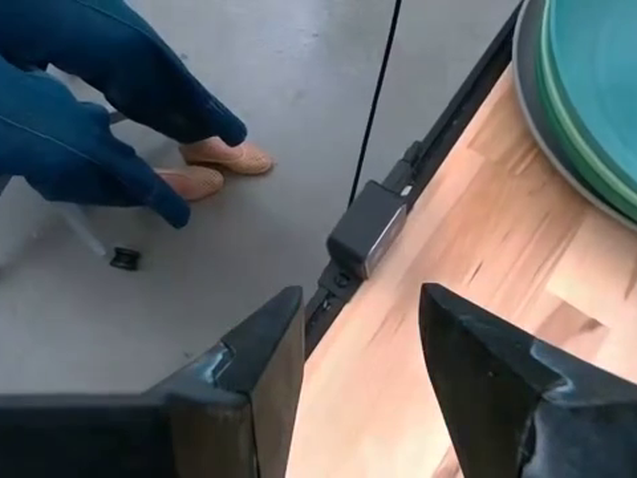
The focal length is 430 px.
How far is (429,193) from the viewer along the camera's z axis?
0.29 m

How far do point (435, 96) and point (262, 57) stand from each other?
0.48m

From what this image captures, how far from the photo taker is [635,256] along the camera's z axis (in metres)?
0.27

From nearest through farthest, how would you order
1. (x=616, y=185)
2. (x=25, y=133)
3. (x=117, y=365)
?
(x=616, y=185), (x=25, y=133), (x=117, y=365)

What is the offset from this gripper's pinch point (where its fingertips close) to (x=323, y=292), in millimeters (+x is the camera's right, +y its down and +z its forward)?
(-8, 17, 175)

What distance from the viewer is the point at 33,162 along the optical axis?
0.56 m

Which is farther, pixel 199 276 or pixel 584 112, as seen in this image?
pixel 199 276

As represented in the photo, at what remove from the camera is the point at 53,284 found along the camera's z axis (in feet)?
3.44

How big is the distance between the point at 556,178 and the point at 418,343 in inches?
5.70

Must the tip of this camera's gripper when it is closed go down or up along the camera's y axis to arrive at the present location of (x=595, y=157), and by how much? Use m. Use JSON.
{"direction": "up", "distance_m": 0.065}

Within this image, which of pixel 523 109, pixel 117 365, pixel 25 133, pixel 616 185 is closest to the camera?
pixel 616 185

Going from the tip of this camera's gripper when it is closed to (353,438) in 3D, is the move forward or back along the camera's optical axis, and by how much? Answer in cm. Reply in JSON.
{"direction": "forward", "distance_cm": 14.9}

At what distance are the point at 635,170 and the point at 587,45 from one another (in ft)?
0.28

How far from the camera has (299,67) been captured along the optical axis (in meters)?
1.16

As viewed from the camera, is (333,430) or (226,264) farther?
(226,264)

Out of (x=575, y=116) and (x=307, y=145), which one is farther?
(x=307, y=145)

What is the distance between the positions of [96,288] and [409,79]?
3.078 ft

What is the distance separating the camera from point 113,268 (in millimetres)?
1045

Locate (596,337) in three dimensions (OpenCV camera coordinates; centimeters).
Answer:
(16.8, 6.0, 25.7)

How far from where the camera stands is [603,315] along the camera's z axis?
260 millimetres

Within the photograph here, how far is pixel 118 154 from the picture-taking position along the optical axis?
616mm

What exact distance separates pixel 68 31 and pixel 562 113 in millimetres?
609

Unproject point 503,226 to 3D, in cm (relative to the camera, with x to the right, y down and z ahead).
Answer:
(12.2, -0.8, 28.1)

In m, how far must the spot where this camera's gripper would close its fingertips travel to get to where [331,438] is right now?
0.18

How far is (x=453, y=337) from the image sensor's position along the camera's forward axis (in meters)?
0.08

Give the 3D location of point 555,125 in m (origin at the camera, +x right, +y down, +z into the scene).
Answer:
(0.145, -0.069, 0.260)

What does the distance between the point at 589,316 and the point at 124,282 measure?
39.40 inches
